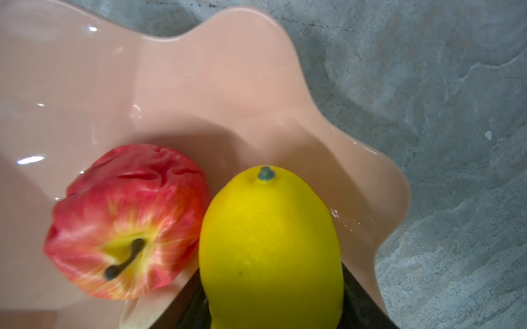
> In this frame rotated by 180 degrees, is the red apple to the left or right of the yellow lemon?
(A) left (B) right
B
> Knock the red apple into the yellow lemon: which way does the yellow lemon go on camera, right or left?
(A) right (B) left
A
